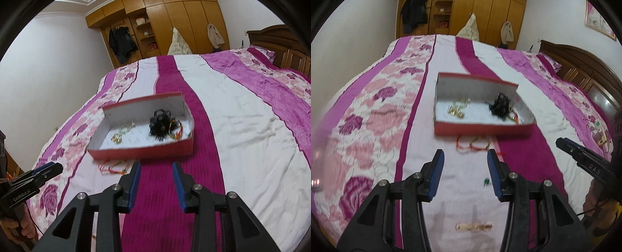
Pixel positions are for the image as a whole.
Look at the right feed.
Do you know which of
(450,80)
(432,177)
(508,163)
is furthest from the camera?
(450,80)

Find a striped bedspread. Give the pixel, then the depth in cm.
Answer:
[534, 108], 42.6 cm

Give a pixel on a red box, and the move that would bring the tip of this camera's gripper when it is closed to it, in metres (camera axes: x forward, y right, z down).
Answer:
(481, 130), offset (0.134, 0.039, -0.020)

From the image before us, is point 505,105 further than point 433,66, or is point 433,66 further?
point 433,66

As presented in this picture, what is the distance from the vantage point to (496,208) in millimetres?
169

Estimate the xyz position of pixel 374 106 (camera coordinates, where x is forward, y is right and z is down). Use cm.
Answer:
(28.7, -27.6, -5.1)

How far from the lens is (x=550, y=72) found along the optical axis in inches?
44.06

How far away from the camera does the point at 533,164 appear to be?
245 mm

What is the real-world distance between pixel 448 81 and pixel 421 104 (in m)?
0.106

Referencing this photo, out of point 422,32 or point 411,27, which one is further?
point 422,32

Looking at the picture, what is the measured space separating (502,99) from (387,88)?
1.336 ft

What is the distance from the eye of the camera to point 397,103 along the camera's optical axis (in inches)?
12.14

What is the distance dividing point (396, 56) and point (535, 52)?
90.62 inches

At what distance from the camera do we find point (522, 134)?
1.029 ft

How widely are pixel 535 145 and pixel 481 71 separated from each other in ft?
1.625

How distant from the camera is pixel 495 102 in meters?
0.354

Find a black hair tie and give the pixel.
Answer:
(500, 106)

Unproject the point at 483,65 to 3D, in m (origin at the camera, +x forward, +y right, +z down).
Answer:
(0.736, 0.127, -0.393)

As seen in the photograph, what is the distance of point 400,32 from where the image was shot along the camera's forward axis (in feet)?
6.736

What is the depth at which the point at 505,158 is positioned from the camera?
9.83 inches
